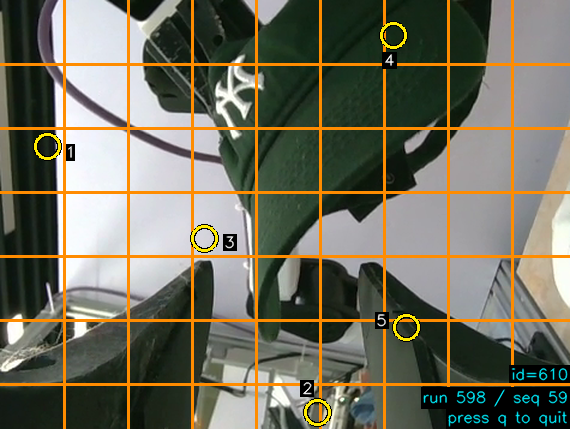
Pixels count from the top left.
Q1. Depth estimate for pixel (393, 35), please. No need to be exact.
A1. 7 inches

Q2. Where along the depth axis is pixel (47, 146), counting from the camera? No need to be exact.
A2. 110 inches

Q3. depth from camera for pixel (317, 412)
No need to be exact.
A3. 43 inches

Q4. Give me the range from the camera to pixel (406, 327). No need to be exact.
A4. 3 inches

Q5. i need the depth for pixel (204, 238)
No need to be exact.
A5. 39 inches

